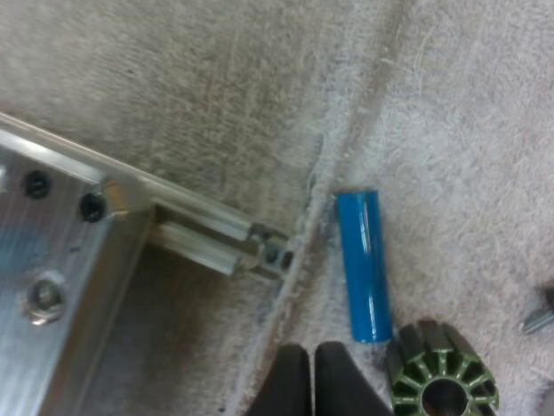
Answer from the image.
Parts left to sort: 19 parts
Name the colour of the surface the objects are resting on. Light grey
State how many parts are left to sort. There are 19 parts left to sort.
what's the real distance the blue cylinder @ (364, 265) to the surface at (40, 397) 13.5cm
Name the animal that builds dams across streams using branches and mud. The beaver builds dams across streams.
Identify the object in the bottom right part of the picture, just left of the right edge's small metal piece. It is a dark green, ridged round part with a hole in its centre, resembling a gear.
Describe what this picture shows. Several mechanical-looking parts lie on a grey, fabric-like surface, with a metal assembly on the left and dark gripper tips at the bottom edge.
